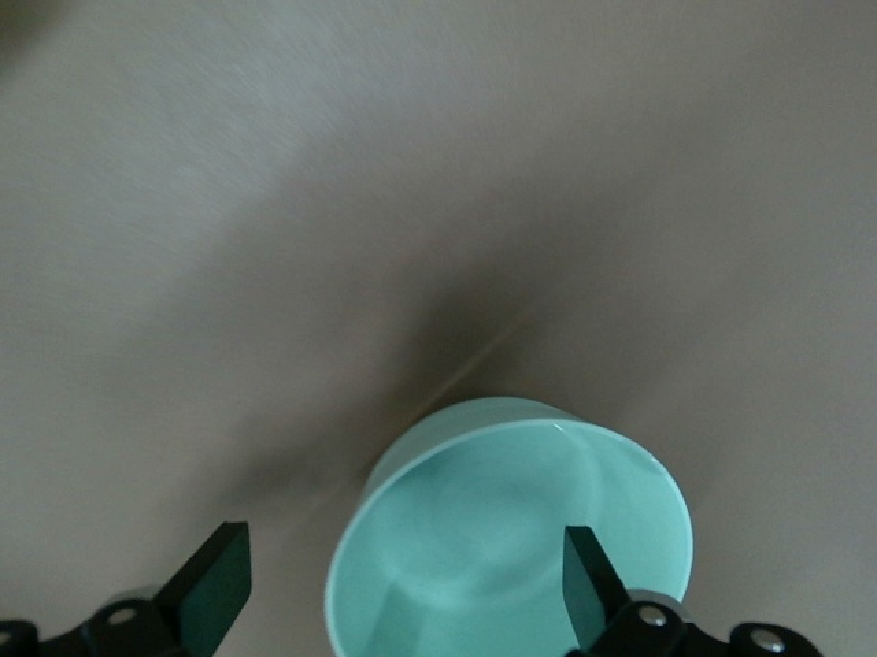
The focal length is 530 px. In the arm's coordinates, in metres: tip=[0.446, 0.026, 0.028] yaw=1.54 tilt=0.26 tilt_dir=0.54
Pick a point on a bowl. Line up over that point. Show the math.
Bowl: pixel (507, 526)
Where the gripper would land: (401, 474)
Error right in the image ≈ 0.042 m
Error up in the image ≈ -0.031 m
Image right, in the arm's axes = (cos(yaw), sin(yaw)) = (cos(1.54), sin(1.54)) = (0.031, 1.000)
Image up, in the arm's axes = (-sin(yaw), cos(yaw)) = (-1.000, 0.031)
Move = error right × image right + error up × image up = 0.042 × (0.031, 1.000) + (-0.031) × (-1.000, 0.031) = (0.032, 0.041) m
Goal = tip + move = (0.446, 0.026) + (0.032, 0.041) = (0.478, 0.067) m
Length of the move = √(0.032² + 0.041²) = 0.052 m
Already lined up (within 0.02 m)? 0.052 ≥ 0.02, so no
